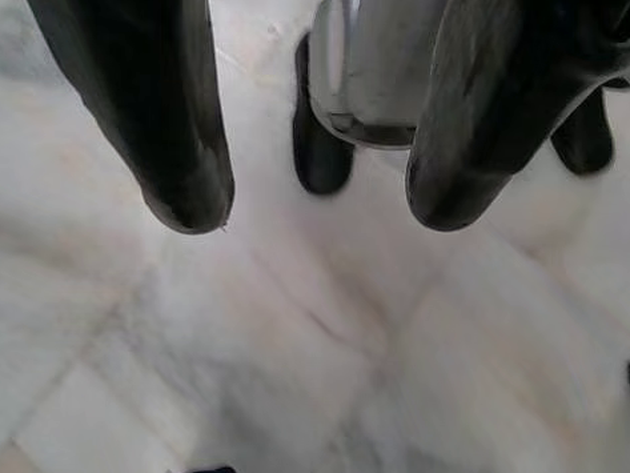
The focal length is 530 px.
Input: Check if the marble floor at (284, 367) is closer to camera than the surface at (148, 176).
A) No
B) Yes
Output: A
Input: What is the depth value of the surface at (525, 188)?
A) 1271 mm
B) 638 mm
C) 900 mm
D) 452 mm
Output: B
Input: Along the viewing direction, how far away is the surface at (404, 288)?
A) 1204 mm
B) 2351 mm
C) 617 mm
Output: C
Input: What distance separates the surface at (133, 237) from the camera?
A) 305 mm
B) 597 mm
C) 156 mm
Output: B
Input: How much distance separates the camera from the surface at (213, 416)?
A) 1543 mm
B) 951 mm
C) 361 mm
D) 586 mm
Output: D
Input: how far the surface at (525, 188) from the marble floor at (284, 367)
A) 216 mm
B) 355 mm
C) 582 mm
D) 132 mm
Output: B
